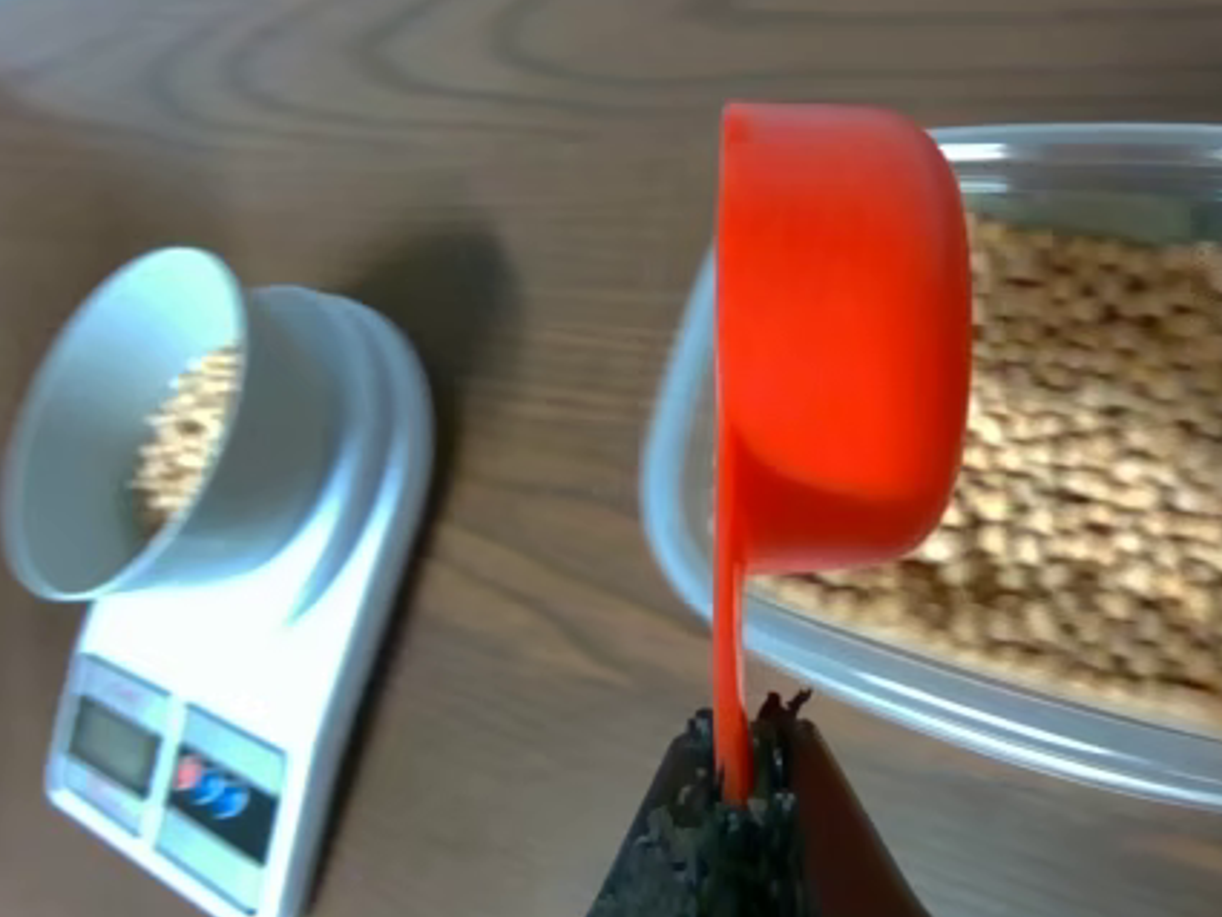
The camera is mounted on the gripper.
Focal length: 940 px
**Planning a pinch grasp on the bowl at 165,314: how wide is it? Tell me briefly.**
Roughly 4.7 inches.

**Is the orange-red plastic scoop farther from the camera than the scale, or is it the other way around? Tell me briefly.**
The scale is further away.

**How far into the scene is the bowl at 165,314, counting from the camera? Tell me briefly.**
13.2 inches, roughly.

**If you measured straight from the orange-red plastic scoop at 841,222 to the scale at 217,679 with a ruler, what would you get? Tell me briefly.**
Around 12.7 inches.

